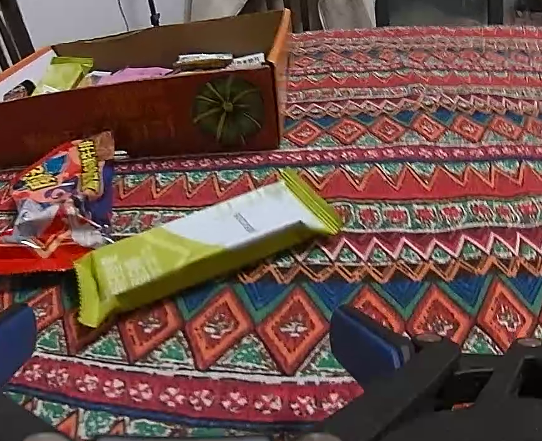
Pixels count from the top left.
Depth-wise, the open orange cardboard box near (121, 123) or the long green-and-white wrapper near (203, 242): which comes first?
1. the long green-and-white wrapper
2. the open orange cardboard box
1.

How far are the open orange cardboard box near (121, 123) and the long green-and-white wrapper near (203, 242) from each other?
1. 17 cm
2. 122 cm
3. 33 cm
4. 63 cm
1.

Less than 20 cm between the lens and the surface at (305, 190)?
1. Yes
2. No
2.

